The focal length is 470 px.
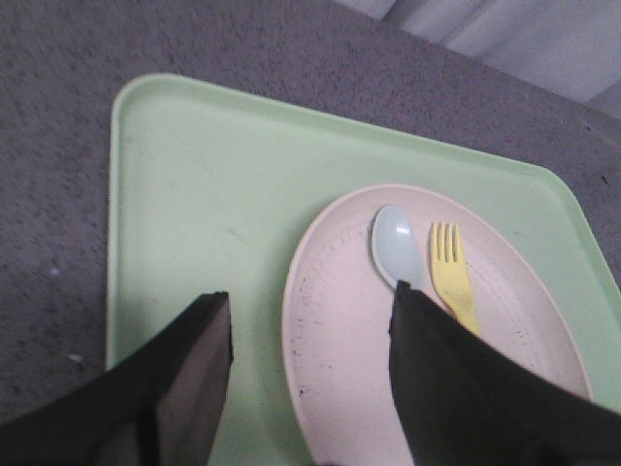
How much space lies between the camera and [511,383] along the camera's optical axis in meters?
0.075

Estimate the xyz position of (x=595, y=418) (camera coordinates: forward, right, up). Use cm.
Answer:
(6.5, 3.9, -2.8)

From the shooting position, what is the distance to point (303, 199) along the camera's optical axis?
27.6cm

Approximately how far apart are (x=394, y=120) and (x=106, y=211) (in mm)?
225

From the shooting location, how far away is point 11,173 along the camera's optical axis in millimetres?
206

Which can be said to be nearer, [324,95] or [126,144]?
[126,144]

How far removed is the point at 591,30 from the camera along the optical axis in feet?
1.484

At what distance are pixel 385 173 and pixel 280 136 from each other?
7.9 centimetres

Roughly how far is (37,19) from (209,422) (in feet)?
0.782

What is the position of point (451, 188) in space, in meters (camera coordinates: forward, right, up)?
(0.353, 0.104, 0.017)

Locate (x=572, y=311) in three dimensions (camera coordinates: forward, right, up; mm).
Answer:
(359, 196, -75)

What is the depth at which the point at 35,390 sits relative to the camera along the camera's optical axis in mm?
175

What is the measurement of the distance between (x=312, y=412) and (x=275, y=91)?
0.196m

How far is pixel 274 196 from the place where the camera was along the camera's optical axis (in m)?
0.267

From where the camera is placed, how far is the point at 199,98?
267 millimetres

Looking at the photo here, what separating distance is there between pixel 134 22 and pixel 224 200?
122 millimetres

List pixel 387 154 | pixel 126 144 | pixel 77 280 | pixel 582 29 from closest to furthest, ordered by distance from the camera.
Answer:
1. pixel 77 280
2. pixel 126 144
3. pixel 387 154
4. pixel 582 29

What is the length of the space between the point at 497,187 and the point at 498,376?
33.2 cm

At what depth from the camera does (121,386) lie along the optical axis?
75 millimetres

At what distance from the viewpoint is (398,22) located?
1.444 ft

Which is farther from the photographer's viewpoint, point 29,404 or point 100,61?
point 100,61

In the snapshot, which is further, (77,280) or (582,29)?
(582,29)

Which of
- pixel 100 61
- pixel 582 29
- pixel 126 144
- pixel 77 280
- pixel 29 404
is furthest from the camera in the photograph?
pixel 582 29
